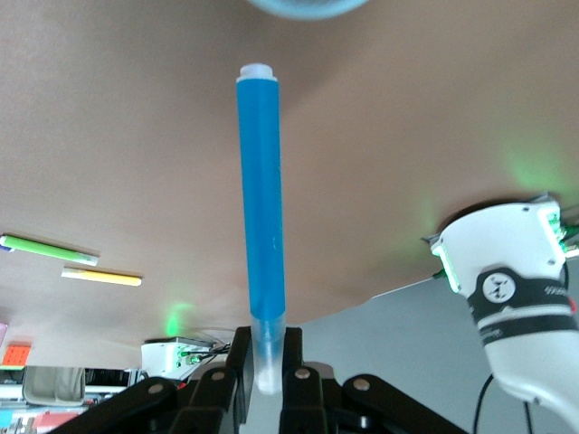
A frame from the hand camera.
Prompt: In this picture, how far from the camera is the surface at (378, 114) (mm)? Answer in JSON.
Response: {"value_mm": 342}

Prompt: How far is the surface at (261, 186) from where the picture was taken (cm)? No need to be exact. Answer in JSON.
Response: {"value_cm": 13}

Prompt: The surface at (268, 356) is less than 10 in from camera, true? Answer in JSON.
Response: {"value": true}

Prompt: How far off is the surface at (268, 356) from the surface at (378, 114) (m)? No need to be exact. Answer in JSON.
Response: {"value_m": 0.27}

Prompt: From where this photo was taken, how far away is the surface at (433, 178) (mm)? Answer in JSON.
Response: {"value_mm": 438}

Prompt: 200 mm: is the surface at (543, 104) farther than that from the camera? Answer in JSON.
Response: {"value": true}

